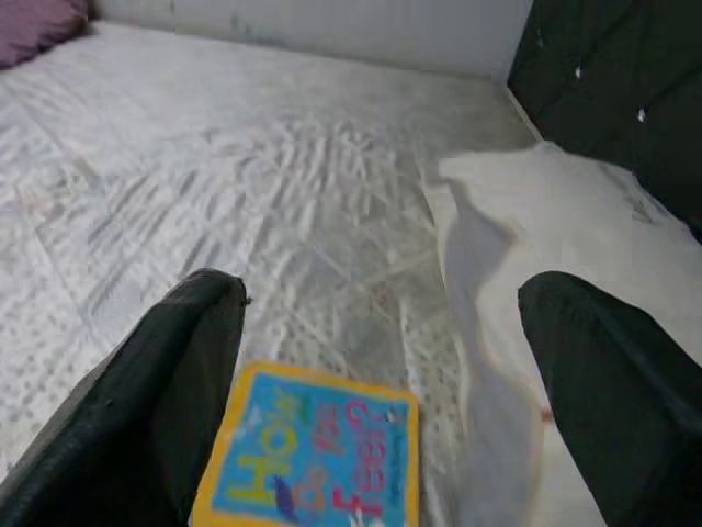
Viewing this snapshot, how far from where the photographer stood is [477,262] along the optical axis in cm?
50.6

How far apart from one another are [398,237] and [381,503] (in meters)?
0.402

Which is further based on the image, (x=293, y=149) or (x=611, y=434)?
(x=293, y=149)

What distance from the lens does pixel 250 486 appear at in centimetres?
38.4

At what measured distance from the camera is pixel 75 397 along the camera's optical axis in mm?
58

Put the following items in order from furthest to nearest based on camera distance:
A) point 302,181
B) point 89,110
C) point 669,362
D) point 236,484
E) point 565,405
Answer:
1. point 89,110
2. point 302,181
3. point 236,484
4. point 565,405
5. point 669,362

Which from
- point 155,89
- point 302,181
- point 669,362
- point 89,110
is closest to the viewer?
point 669,362

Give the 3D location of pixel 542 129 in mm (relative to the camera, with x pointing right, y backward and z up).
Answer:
(460, -1085, 312)

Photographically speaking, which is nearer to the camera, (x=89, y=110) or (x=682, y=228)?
(x=682, y=228)

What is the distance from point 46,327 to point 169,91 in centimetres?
70.5

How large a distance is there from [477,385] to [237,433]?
0.760 feet

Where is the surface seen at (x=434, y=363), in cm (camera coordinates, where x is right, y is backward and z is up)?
(9.8, -52.9, -12.4)

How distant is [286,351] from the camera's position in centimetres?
50.6

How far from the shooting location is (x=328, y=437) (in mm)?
431

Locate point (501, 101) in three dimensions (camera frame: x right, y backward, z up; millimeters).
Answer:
(417, -1248, 436)

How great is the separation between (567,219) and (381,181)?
401 millimetres

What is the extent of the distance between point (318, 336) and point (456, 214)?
24.1cm

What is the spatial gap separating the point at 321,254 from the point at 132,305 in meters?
0.254

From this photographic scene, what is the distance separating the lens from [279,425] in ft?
1.419

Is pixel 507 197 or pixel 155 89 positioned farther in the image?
pixel 155 89

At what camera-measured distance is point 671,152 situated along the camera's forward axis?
66.3 centimetres

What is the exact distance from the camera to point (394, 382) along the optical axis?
50.1 cm

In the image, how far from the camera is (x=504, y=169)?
2.004 ft
